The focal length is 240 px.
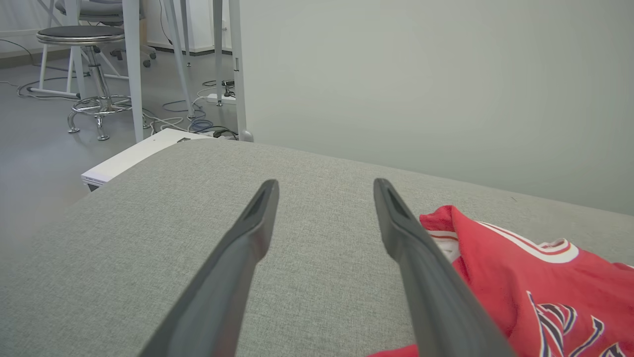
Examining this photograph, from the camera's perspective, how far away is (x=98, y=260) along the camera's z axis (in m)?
0.23

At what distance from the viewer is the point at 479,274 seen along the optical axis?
214 millimetres

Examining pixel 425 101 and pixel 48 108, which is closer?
pixel 425 101

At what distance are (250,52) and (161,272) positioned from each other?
1.864 feet

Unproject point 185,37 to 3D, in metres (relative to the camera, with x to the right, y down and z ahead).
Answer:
(-1.317, -1.339, 2.396)

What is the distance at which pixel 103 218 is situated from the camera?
276 millimetres

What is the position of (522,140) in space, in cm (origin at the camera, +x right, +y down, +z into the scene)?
(49.0, -7.0, 56.0)

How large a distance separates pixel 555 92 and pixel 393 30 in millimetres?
371

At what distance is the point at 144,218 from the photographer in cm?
27.8

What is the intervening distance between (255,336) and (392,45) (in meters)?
0.57

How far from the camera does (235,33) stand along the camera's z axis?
60.6 centimetres

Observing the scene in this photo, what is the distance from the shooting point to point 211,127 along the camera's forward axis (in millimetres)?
1253

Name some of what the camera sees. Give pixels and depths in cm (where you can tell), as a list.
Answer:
- stool [82, 37]: 89.3 cm
- garment [520, 278]

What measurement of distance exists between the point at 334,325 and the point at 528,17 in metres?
0.62

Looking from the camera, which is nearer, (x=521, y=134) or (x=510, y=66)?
(x=510, y=66)

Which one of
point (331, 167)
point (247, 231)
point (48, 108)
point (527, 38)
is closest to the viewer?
point (247, 231)

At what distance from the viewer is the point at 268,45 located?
23.76 inches

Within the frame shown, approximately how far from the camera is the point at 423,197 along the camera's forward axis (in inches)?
14.19
